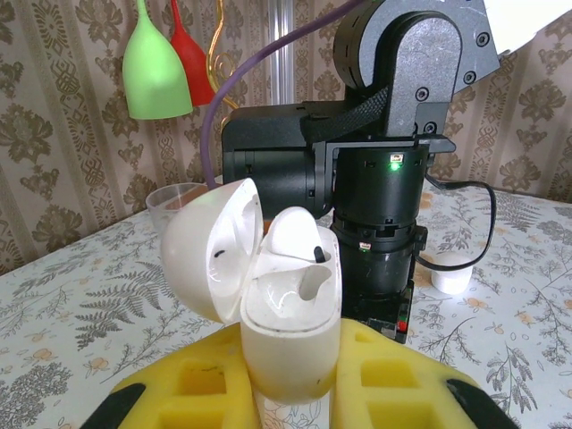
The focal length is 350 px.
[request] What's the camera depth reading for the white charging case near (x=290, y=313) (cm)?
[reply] 6.7 cm
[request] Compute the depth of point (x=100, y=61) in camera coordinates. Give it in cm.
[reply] 49.8 cm
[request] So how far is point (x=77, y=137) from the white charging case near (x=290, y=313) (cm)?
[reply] 54.0 cm
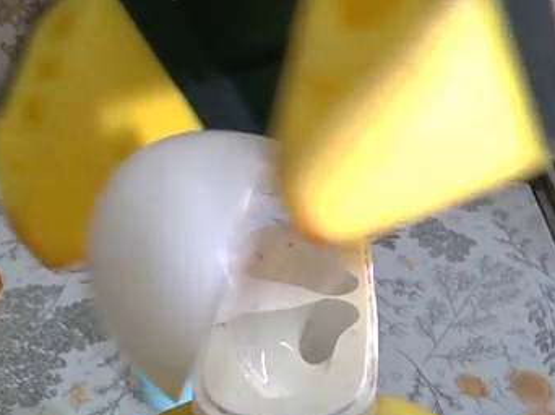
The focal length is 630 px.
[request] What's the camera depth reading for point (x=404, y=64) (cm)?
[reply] 7.5 cm
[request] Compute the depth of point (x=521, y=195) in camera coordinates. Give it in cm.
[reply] 64.8 cm
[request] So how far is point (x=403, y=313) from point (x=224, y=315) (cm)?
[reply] 41.9 cm
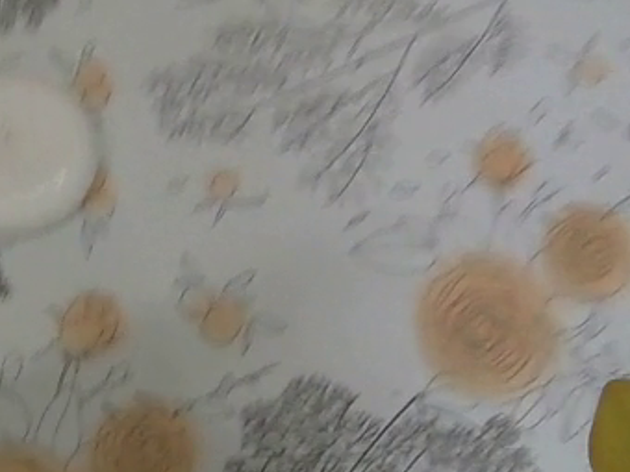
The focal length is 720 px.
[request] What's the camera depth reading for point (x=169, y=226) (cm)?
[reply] 22.0 cm
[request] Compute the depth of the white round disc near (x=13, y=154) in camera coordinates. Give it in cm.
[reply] 19.8 cm
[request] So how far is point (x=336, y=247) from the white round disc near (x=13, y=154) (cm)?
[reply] 10.0 cm
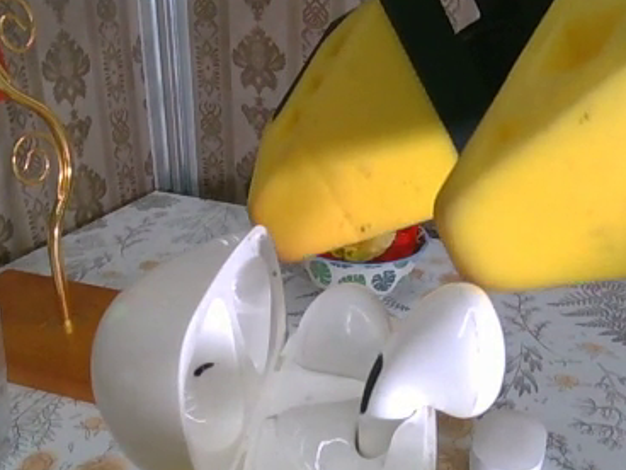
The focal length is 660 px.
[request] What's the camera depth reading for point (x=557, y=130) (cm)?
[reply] 7.6 cm
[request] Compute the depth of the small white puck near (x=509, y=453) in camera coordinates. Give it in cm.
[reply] 35.9 cm
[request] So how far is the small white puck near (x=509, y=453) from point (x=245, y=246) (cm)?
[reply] 31.3 cm
